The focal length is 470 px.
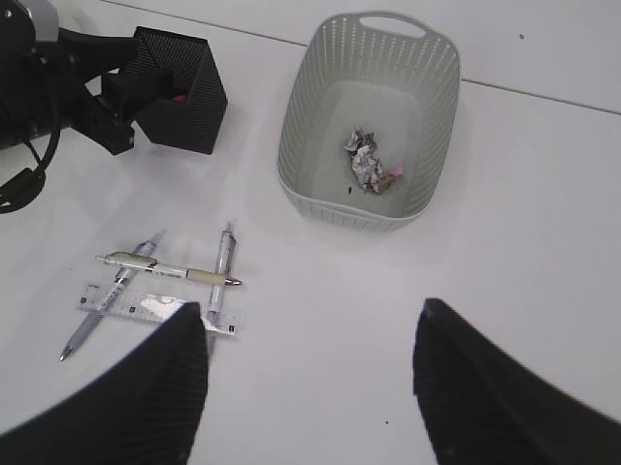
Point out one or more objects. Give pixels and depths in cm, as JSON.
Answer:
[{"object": "ruler", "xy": [156, 308], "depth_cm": 48.0}, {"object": "basket", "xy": [292, 145], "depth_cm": 48.7}, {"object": "tabletop", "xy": [543, 223], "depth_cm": 51.1}]

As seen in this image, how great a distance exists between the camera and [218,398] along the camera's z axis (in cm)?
45.7

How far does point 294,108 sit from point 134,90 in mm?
151

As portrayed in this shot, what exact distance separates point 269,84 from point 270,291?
247 mm

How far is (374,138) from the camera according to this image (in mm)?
543

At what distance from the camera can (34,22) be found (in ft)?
1.025

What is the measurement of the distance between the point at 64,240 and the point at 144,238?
0.083m

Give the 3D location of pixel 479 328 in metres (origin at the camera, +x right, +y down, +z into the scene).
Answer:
(0.167, 0.114, 0.477)

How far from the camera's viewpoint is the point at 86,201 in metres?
0.520

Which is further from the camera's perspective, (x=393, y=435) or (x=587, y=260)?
(x=587, y=260)

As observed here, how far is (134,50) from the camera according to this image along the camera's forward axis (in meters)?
0.431

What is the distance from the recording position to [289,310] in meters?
0.482

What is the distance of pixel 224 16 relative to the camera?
1.956ft

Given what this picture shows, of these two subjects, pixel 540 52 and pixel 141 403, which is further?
pixel 540 52

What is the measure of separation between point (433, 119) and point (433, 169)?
0.262ft

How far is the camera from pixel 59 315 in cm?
48.1

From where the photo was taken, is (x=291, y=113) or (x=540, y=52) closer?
(x=291, y=113)

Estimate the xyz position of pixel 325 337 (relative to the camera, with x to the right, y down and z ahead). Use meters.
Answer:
(0.013, 0.123, 0.474)
